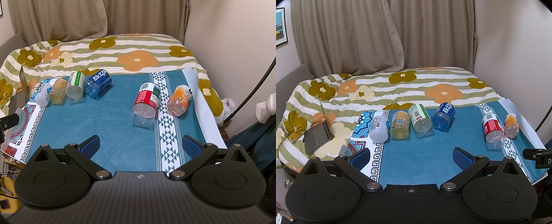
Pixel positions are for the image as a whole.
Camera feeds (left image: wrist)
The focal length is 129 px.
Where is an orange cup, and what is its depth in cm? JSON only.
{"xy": [180, 99], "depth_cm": 33.7}
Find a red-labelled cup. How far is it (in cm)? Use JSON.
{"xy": [146, 102], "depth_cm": 32.7}
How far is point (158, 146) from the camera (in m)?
0.316
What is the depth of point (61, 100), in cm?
38.9
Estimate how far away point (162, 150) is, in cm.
30.8
